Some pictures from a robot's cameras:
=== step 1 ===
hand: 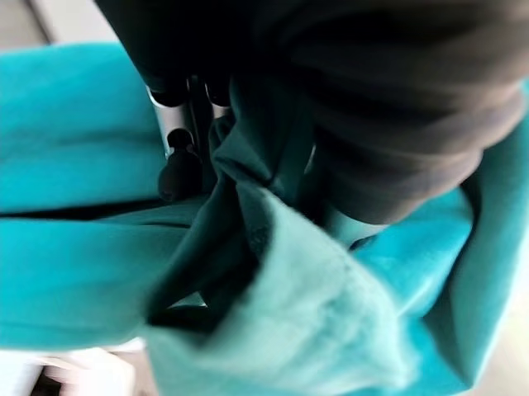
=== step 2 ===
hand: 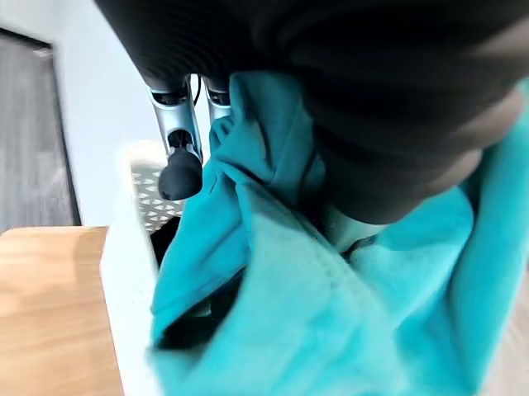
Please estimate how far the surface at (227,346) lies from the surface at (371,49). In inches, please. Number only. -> 2.9
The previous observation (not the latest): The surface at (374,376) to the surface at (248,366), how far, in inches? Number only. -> 1.7
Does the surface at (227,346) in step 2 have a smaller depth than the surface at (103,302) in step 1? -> Yes.
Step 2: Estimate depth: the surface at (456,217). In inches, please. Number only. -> 3.6
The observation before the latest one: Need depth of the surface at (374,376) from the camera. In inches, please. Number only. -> 3.4
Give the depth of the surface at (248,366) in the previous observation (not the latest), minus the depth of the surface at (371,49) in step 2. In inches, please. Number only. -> 2.1
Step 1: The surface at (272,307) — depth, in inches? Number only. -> 3.2
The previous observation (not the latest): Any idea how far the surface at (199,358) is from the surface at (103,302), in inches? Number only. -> 2.3
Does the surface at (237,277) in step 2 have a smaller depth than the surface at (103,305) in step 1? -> Yes.
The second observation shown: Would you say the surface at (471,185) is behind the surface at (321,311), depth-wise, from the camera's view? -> Yes.
